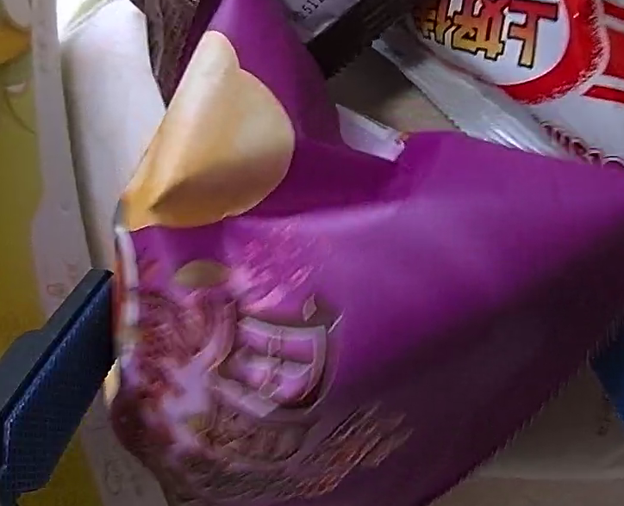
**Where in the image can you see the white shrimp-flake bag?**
(570, 5)

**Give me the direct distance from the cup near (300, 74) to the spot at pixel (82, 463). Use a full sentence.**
This photo doesn't show any cup.

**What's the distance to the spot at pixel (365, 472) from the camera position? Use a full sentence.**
The distance from the camera to the spot at pixel (365, 472) comes out to 7.8 cm.

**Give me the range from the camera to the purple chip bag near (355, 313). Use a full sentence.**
Relative to the camera, the purple chip bag near (355, 313) sits at a depth of 6.8 cm.

